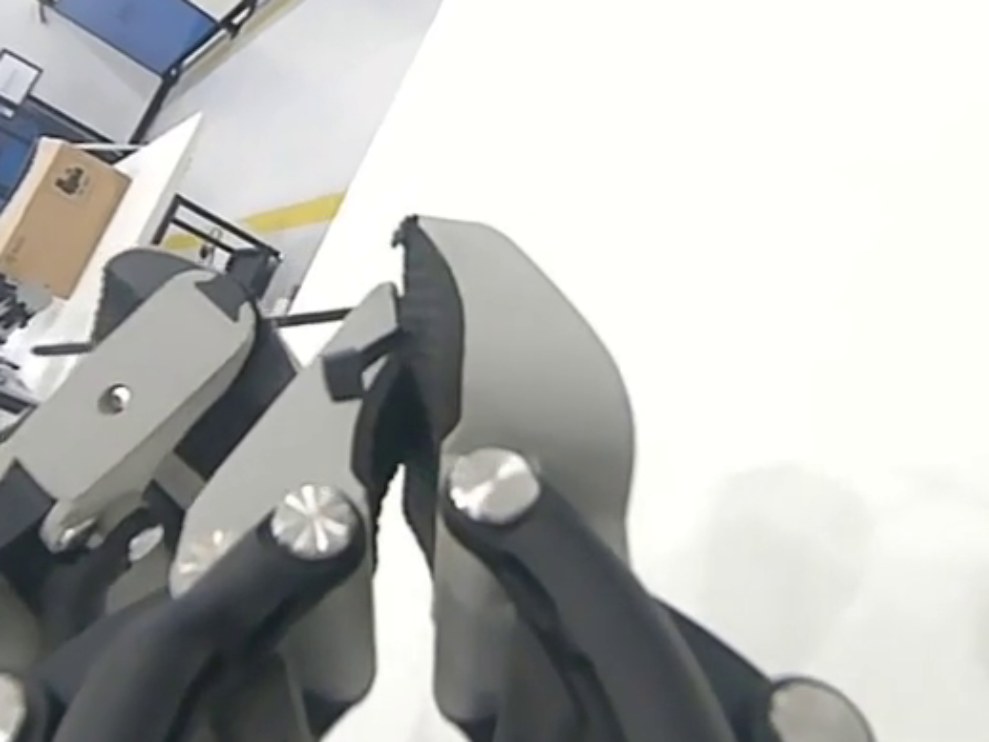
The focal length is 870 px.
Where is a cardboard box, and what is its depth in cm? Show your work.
Position in the image: (56, 218)
Edges: (18, 283), (92, 154)
Size in the image = √((92 − 18)² + (283 − 154)²) = 149 px
Real size ≈ 29.3 cm
Distance = focal length × real size / size in the image = 870 × 29.3 / 149 = 171.1 cm
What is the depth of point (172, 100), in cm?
506.7
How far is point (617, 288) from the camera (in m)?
0.36
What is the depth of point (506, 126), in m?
0.51
